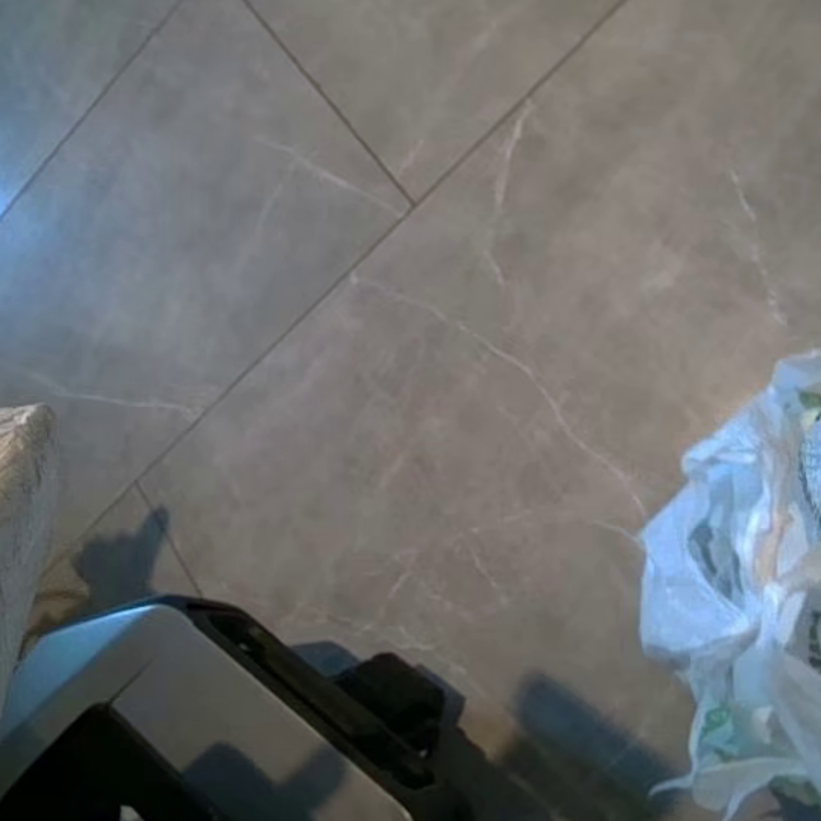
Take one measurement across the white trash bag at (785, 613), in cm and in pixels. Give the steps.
Physical size: about 24.1 cm
Endpoints: (775, 782), (802, 353)
Apparent size = sqrt((802 - 775)^2 + (782 - 353)^2) = 430 px
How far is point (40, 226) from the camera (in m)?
1.207
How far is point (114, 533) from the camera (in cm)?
109.7
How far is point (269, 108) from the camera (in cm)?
105.7
